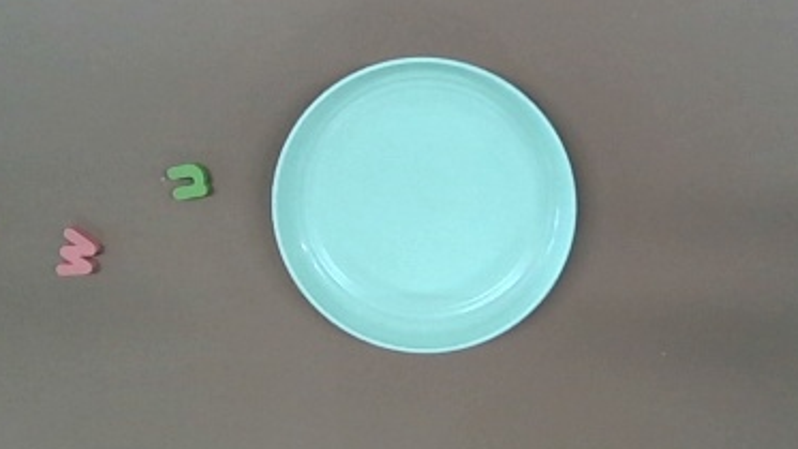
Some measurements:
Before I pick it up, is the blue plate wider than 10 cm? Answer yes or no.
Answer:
Yes
